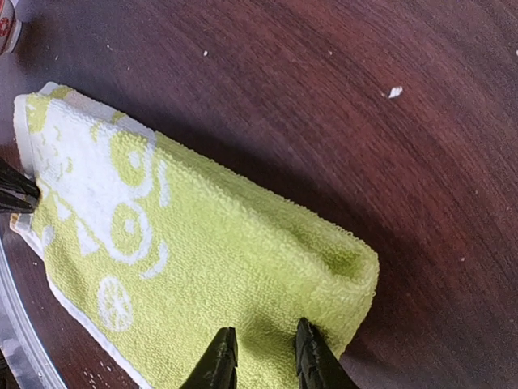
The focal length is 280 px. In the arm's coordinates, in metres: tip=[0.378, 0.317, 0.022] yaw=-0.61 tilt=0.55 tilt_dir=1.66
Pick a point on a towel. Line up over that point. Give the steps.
Towel: at (164, 249)
Where the gripper would land: (267, 339)
Gap right in the image ≈ -0.046 m
Gap up in the image ≈ 0.031 m
Image right, in the arm's axes = (cos(yaw), sin(yaw)) = (cos(-0.61), sin(-0.61)) = (0.820, -0.573)
Image up, in the arm's axes = (-sin(yaw), cos(yaw)) = (0.573, 0.820)
Move = gap right · image right + gap up · image up = -0.046 · (0.820, -0.573) + 0.031 · (0.573, 0.820) = (-0.020, 0.052) m
Goal = tip + move = (0.378, 0.317) + (-0.020, 0.052) = (0.358, 0.369) m
Length of the move = √((-0.020)² + 0.052²) = 0.056 m
Lined up already (within 0.02 m)? 0.056 ≥ 0.02, so no
